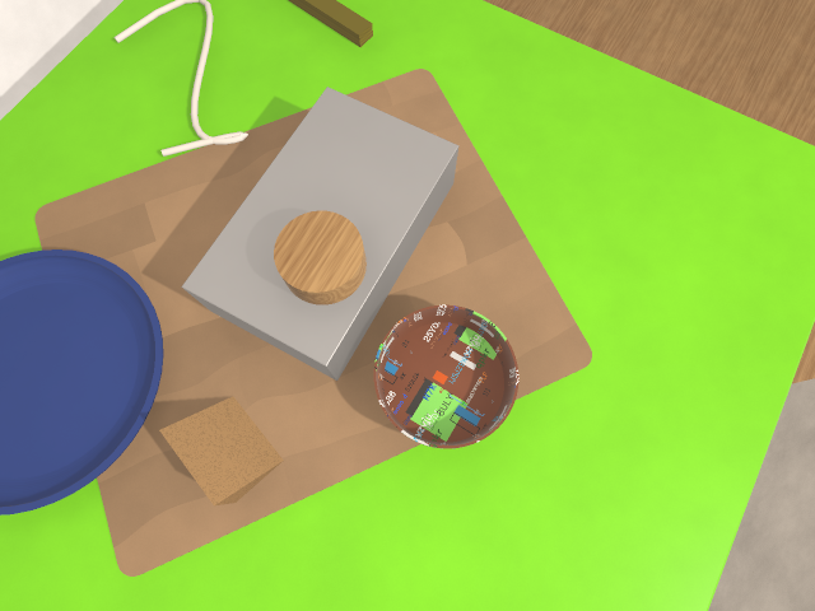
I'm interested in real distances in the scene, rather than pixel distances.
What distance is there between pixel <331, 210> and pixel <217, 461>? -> 16 centimetres
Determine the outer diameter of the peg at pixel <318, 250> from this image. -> 5 centimetres
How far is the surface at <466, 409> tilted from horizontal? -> 0°
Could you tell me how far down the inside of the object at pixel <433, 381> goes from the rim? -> 2 centimetres
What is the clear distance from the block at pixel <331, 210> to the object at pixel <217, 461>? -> 4 centimetres
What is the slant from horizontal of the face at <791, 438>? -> 90°
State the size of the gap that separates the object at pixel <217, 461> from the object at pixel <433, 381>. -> 7 centimetres
